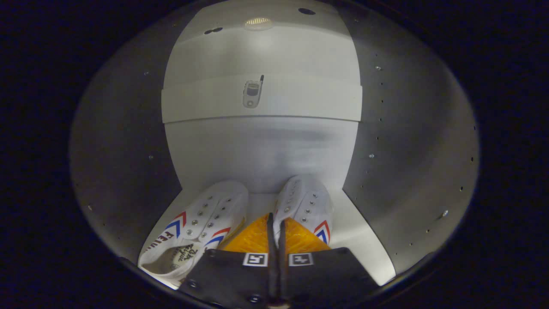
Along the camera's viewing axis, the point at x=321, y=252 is 6.4 centimetres out.
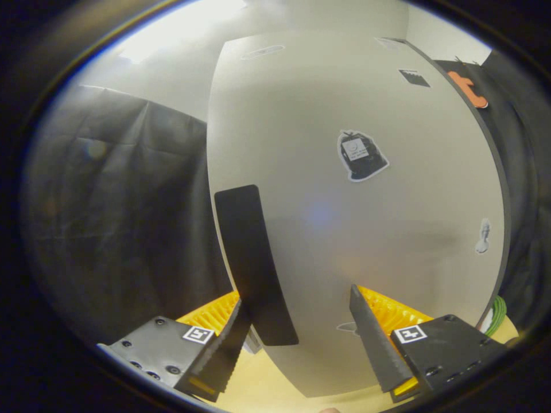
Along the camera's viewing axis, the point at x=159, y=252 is 61.7 centimetres out.
